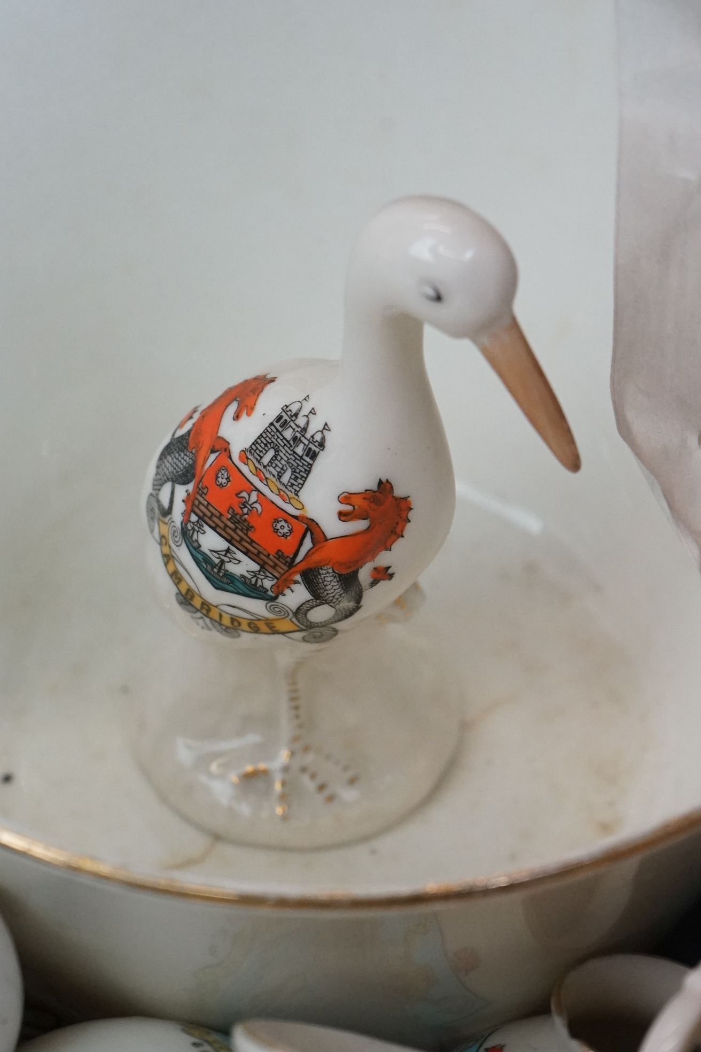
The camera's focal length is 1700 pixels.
<question>Say the depth of the white ceramic duck figure. Use cm. Round it. Just the number.</question>
<answer>22</answer>
<question>What would the white ceramic duck figure measure tip to tip (cm)? Round it. Just the number.</question>
<answer>9</answer>
<question>What is the maximum extent of the ceramic pedestal foot (cm)? Round it. Just the number.</question>
<answer>5</answer>
<question>How far back from the lens is the ceramic pedestal foot (cm)? Round it. Just the number.</question>
<answer>26</answer>
